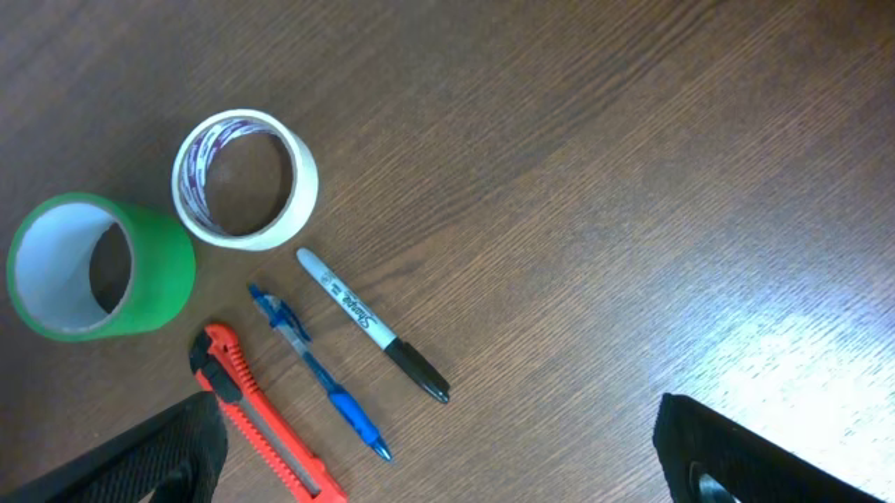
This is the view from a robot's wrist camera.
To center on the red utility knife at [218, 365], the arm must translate left.
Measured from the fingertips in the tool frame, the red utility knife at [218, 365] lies 15 cm left, 12 cm down and 16 cm forward.
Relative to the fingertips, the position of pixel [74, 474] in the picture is lower.
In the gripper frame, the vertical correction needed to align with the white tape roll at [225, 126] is 2 cm up.
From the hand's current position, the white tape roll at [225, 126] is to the left.
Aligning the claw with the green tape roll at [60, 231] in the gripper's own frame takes 25 cm left and 4 cm down.
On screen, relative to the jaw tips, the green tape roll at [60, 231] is higher.
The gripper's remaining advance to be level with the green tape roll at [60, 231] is 19 cm.
